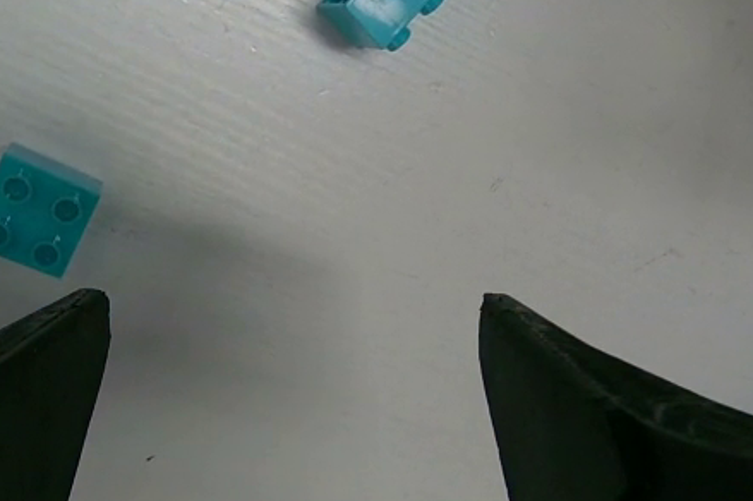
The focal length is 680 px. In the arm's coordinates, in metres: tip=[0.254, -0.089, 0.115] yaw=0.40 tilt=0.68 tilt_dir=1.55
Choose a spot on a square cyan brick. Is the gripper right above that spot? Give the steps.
Square cyan brick: pixel (40, 203)
Spot straight below the gripper: (213, 205)
Gap right in the image ≈ -0.057 m
Gap up in the image ≈ 0.009 m
Image right, in the arm's axes = (cos(yaw), sin(yaw)) = (cos(0.40), sin(0.40)) = (0.921, 0.389)
Image up, in the arm's axes = (-sin(yaw), cos(yaw)) = (-0.389, 0.921)
Move = gap right × image right + gap up × image up = -0.057 × (0.921, 0.389) + 0.009 × (-0.389, 0.921) = (-0.056, -0.014) m
Target = tip + move = (0.254, -0.089) + (-0.056, -0.014) = (0.198, -0.103) m
Distance to move = √((-0.056)² + (-0.014)²) = 0.058 m
Lined up (within 0.02 m)? 0.058 ≥ 0.02, so no
